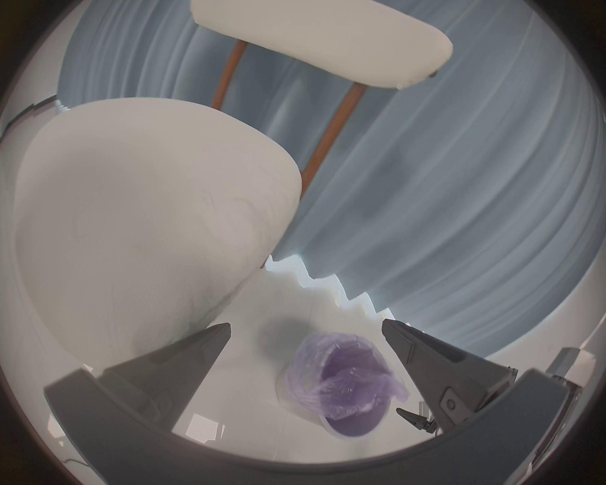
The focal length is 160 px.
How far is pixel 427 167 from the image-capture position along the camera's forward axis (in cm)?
32.9

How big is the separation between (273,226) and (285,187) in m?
0.074

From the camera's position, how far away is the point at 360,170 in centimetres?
43.2

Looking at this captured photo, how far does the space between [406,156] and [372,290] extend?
0.624 meters

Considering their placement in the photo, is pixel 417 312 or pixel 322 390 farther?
pixel 417 312

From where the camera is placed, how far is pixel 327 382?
250 mm

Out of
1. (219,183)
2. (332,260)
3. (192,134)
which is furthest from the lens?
(332,260)

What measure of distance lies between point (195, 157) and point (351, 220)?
1.529 ft

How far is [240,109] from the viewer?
389mm

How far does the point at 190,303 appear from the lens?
0.076 meters

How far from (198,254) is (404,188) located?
18.52 inches

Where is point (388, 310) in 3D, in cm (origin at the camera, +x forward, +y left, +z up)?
(81.4, -47.4, -37.4)

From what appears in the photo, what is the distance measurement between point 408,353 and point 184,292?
0.120 m

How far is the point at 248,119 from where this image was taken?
42.7 centimetres

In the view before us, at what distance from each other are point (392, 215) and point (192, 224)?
19.85 inches

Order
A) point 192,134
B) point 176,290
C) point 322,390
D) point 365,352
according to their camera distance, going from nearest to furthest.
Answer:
point 176,290 < point 192,134 < point 322,390 < point 365,352

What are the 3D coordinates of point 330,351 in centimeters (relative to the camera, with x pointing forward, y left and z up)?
(28.5, -5.3, -21.3)

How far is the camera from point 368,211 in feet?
1.543

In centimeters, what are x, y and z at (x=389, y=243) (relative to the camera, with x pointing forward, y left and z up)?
(55.2, -31.4, 0.1)

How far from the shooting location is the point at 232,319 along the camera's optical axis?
1.472ft

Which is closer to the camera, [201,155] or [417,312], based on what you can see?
[201,155]

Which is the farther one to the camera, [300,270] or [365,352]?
[300,270]

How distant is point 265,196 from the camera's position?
0.153m
